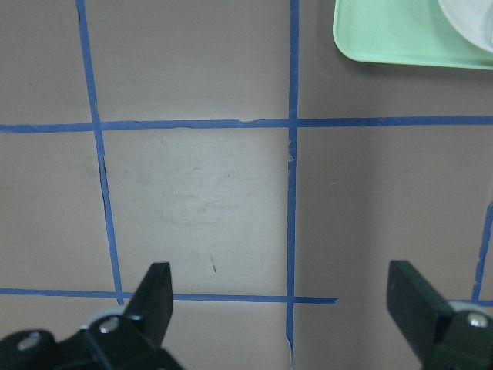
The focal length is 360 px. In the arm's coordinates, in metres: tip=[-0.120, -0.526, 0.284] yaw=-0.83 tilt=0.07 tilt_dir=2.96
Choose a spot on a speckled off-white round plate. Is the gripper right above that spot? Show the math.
Speckled off-white round plate: pixel (470, 15)
Spot straight below the gripper: (281, 157)
Offset right in the image ≈ 0.199 m
Offset up in the image ≈ 0.151 m
Image right, in the arm's axes = (cos(yaw), sin(yaw)) = (cos(-0.83), sin(-0.83)) = (0.675, -0.738)
Image up, in the arm's axes = (-sin(yaw), cos(yaw)) = (0.738, 0.675)
Move = offset right × image right + offset up × image up = 0.199 × (0.675, -0.738) + 0.151 × (0.738, 0.675) = (0.246, -0.045) m
Target = tip + move = (-0.120, -0.526) + (0.246, -0.045) = (0.126, -0.571) m
Length of the move = √(0.246² + (-0.045)²) = 0.250 m
Lined up (within 0.02 m)? 0.250 ≥ 0.02, so no
